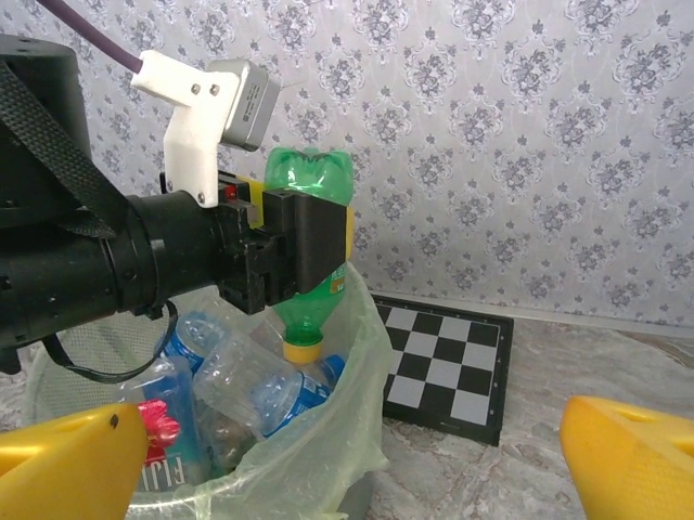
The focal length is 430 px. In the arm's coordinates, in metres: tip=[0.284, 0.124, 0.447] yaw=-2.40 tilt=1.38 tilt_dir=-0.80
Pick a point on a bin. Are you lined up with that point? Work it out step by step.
Bin: pixel (358, 358)
Spot straight below the gripper: below the image
Offset right in the image ≈ -0.013 m
Offset up in the image ≈ 0.137 m
Image right, in the arm's axes = (cos(yaw), sin(yaw)) = (cos(-2.40), sin(-2.40)) = (-0.737, -0.675)
Image up, in the arm's axes = (-sin(yaw), cos(yaw)) = (0.675, -0.737)
Move = offset right × image right + offset up × image up = -0.013 × (-0.737, -0.675) + 0.137 × (0.675, -0.737) = (0.102, -0.092) m
New position = tip + move = (0.284, 0.124) + (0.102, -0.092) = (0.386, 0.032) m
Length of the move = √(0.102² + (-0.092)²) = 0.137 m
Lined up (within 0.02 m)? 0.137 ≥ 0.02, so no
